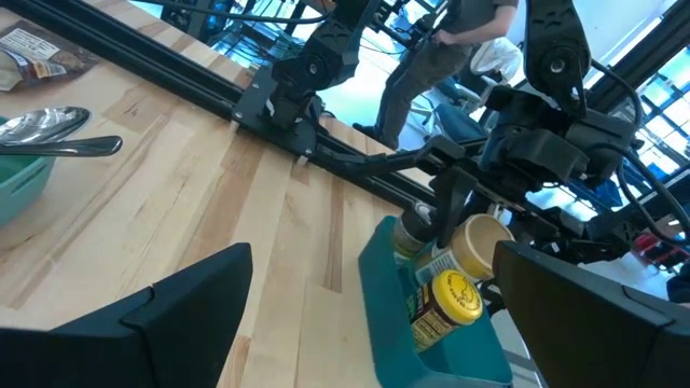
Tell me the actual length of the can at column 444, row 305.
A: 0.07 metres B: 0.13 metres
A: 0.07 metres
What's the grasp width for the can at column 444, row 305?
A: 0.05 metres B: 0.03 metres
A: 0.05 metres
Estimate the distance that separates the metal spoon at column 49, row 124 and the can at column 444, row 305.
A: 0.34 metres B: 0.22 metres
A: 0.34 metres
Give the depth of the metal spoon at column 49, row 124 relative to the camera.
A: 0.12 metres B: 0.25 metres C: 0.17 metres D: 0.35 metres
B: 0.25 metres
